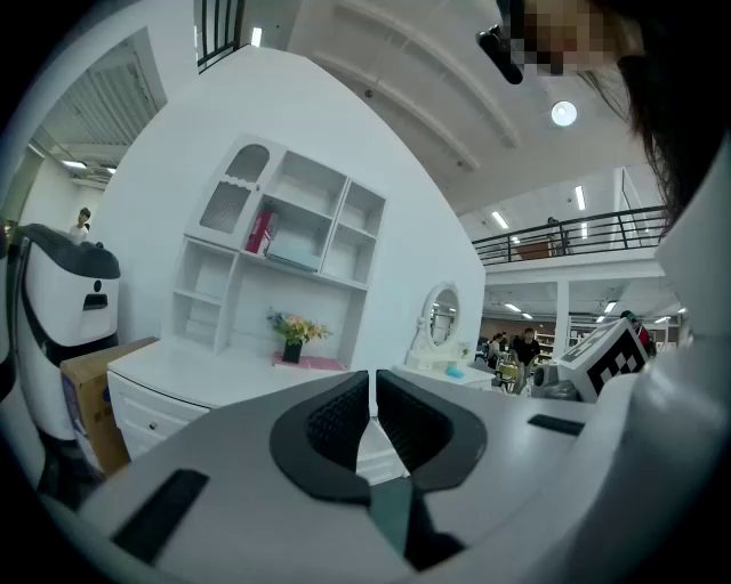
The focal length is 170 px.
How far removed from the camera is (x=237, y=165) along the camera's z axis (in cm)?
65.8

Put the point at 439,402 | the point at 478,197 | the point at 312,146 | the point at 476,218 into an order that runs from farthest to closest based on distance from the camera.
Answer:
the point at 476,218
the point at 478,197
the point at 312,146
the point at 439,402

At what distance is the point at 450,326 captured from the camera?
1.81m

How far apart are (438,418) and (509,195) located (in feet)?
20.01

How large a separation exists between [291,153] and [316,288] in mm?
844

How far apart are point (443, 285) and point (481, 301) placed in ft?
3.44

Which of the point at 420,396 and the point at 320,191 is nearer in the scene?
the point at 420,396

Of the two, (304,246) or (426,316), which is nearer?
(304,246)

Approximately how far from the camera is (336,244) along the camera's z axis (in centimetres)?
116.2

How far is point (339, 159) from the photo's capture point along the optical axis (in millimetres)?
1153

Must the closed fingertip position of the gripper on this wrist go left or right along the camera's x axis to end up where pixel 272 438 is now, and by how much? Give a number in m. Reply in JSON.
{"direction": "left", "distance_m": 0.041}

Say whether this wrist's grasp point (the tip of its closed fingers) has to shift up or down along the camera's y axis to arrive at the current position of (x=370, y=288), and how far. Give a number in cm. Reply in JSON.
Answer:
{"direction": "up", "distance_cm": 6.8}

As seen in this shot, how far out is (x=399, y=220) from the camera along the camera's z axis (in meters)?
1.44

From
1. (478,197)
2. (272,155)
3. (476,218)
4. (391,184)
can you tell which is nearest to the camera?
(272,155)

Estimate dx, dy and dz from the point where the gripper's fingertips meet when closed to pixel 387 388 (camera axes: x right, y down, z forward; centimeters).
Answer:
(0.4, 0.4, -1.7)

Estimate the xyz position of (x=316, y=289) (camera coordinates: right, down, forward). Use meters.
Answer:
(-0.333, -0.009, 1.102)

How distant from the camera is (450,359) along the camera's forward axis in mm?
1592

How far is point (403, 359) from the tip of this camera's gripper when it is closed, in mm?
1507

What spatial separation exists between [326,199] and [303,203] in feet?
0.56

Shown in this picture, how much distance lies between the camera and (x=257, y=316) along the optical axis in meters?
0.92

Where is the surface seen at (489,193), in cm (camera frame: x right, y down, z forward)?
(358.3, -287.5, 406.4)

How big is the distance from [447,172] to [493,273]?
3.21 metres

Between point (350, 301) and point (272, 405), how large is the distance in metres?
1.12

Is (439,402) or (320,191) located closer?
(439,402)

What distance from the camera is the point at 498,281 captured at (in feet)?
12.50

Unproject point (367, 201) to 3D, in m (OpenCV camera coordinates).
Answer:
(-0.004, -0.631, 1.135)

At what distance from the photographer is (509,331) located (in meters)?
6.36
